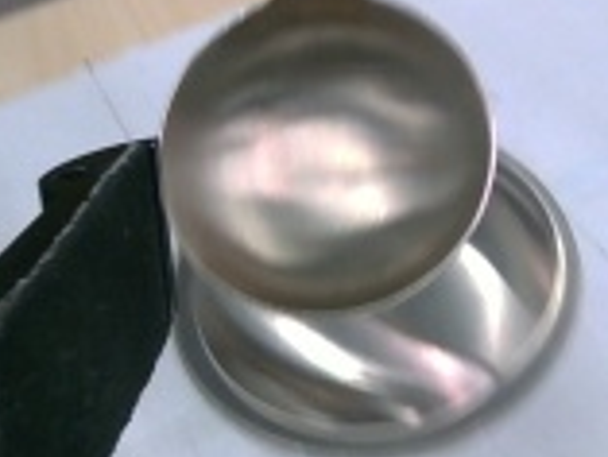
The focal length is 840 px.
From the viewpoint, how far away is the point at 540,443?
0.855ft

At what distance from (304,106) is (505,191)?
162 mm

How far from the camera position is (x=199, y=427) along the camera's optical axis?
284mm

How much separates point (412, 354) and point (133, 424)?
0.093 m

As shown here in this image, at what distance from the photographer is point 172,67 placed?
0.405m

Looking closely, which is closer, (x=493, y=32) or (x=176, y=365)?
(x=176, y=365)

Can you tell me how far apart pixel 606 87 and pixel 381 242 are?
230 millimetres

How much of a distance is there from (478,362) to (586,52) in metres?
0.175

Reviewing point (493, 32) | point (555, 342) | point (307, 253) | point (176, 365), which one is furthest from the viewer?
point (493, 32)

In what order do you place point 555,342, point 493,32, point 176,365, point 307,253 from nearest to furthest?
point 307,253 < point 555,342 < point 176,365 < point 493,32

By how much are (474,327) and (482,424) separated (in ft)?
0.108

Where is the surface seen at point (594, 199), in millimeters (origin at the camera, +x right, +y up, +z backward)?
(114, 11, -318)

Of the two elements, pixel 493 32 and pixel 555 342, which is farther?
pixel 493 32

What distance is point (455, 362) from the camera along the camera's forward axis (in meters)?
0.277

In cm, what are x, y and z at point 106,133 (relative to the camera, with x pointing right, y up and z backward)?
(-8.5, 4.2, -38.1)

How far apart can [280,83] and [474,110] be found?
0.041 meters

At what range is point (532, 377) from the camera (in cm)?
27.2

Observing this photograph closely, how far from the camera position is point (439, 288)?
11.54 inches

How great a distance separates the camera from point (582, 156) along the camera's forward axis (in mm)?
333

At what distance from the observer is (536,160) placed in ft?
1.101

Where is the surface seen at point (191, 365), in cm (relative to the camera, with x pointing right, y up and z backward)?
(-3.7, -4.6, -29.7)

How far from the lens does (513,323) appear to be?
0.929 feet
